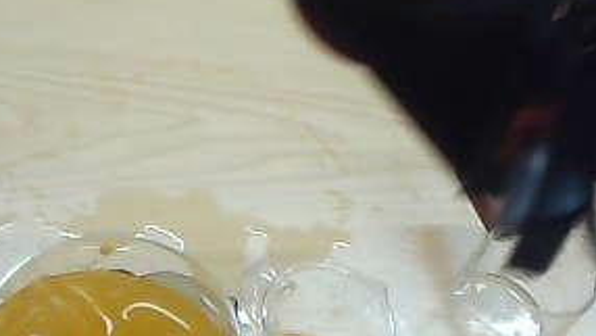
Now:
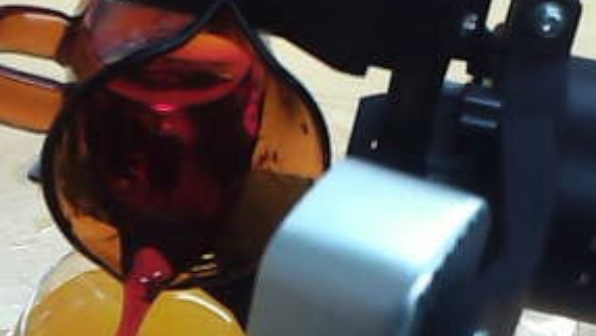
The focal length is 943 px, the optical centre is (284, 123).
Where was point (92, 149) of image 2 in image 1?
moved
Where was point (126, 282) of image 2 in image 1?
moved
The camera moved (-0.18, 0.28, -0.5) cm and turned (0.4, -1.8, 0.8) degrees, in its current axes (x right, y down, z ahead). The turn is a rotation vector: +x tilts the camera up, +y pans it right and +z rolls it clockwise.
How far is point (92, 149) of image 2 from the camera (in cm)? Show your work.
Match in image 1: it moved, so can't triangulate
Depth by eye ~ 19.6 cm
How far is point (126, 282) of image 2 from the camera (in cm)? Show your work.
Match in image 1: it moved, so can't triangulate
Depth by eye ~ 21.2 cm
